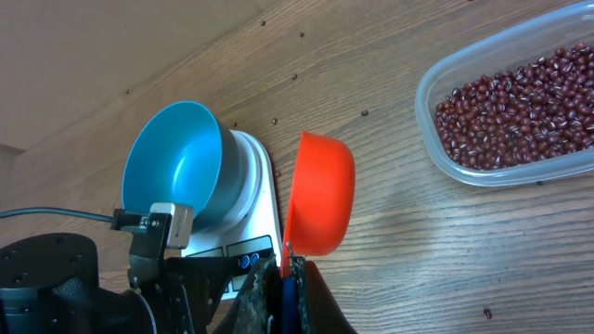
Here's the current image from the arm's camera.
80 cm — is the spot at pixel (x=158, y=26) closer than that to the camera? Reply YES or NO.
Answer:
YES
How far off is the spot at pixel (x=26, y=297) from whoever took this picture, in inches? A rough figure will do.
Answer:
7 in
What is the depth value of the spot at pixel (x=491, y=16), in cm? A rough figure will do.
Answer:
32 cm
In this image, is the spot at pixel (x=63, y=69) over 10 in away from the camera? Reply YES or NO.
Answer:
YES
